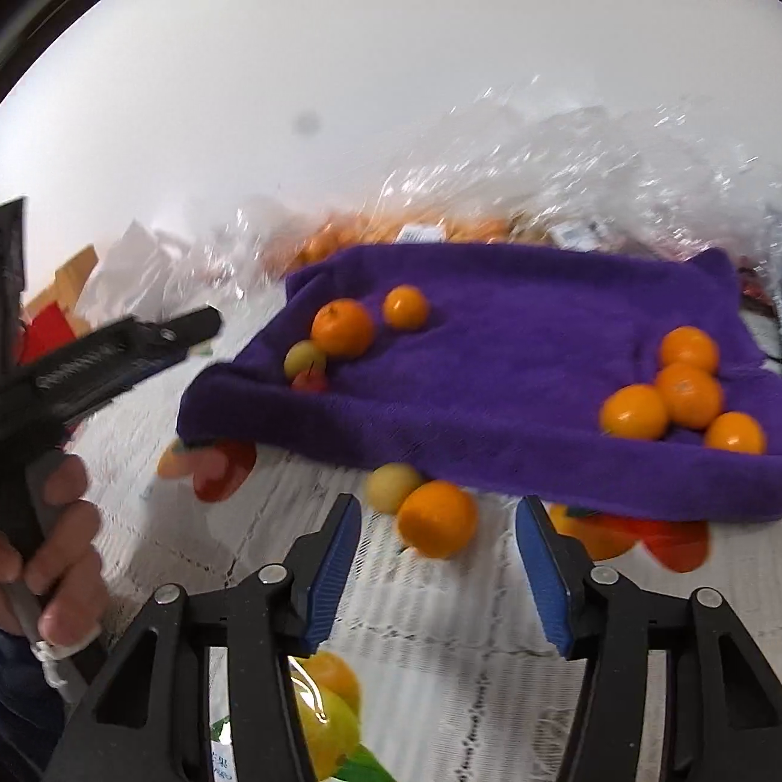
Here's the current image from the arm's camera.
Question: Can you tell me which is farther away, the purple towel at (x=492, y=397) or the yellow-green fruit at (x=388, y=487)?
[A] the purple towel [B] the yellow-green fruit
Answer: A

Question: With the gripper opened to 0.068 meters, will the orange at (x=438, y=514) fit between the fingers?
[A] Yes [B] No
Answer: A

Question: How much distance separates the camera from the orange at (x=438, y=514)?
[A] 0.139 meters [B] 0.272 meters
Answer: A

